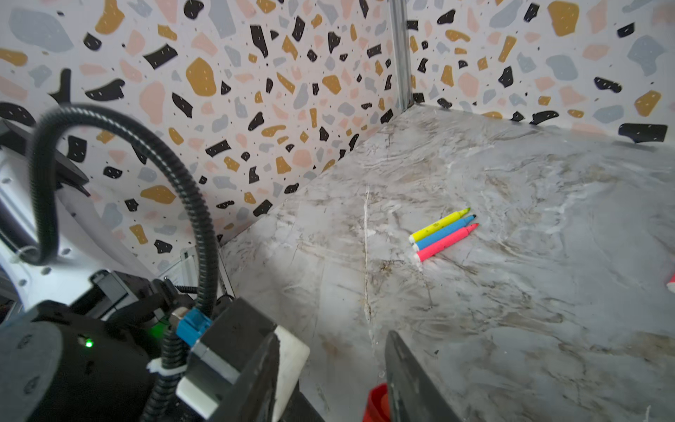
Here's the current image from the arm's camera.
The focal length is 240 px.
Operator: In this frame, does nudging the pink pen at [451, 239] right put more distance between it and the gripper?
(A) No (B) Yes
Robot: B
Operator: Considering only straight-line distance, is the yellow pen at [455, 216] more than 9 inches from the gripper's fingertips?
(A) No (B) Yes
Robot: B
